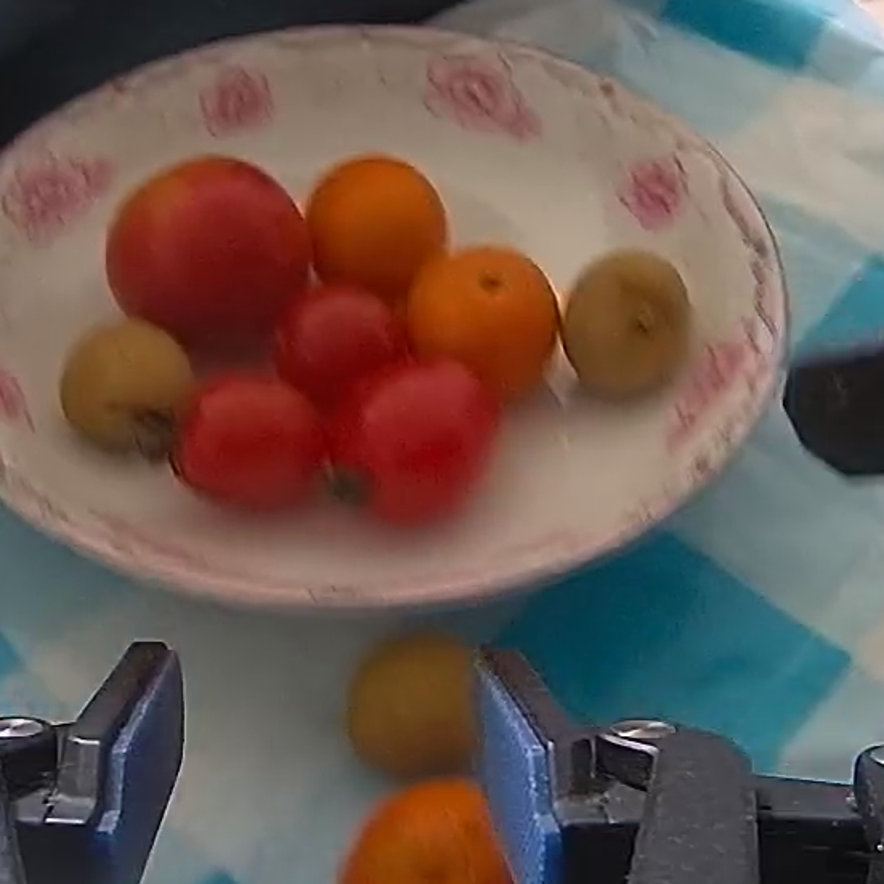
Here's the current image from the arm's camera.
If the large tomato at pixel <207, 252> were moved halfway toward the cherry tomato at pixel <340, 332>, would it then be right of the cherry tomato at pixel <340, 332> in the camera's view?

no

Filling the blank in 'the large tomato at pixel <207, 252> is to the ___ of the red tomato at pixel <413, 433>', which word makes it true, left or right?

left

